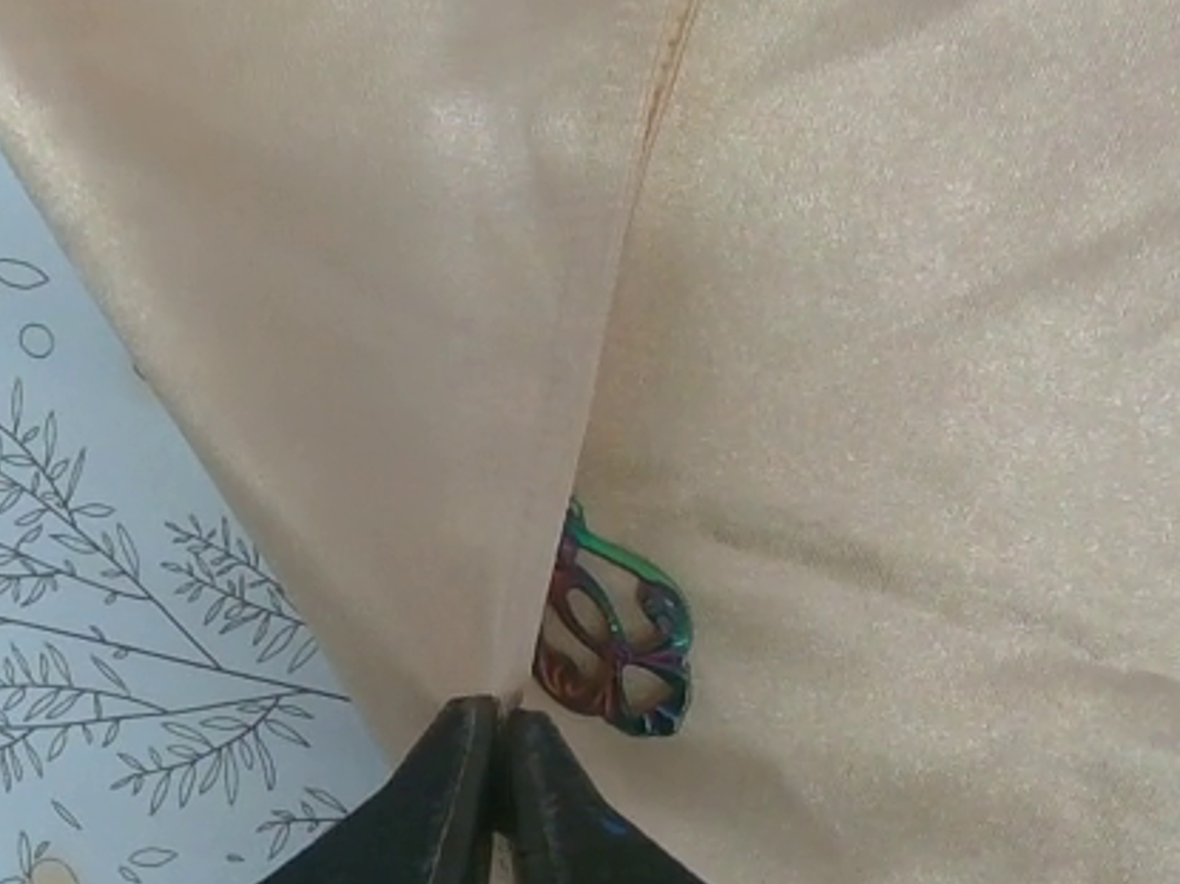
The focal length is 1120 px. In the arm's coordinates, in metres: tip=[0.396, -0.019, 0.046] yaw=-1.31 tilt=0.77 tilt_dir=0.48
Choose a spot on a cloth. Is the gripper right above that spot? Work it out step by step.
Cloth: at (1002, 382)
Where the gripper would land: (499, 733)
Gap right in the image ≈ 0.065 m
Gap up in the image ≈ 0.048 m
Image right, in the arm's axes = (cos(yaw), sin(yaw)) = (cos(-1.31), sin(-1.31)) = (0.258, -0.966)
Image up, in the arm's axes = (-sin(yaw), cos(yaw)) = (0.966, 0.258)
Move = gap right · image right + gap up · image up = 0.065 · (0.258, -0.966) + 0.048 · (0.966, 0.258) = (0.063, -0.050) m
Goal = tip + move = (0.396, -0.019) + (0.063, -0.050) = (0.459, -0.069) m
Distance to move = √(0.063² + (-0.050)²) = 0.080 m
Lined up (within 0.02 m)? 0.080 ≥ 0.02, so no
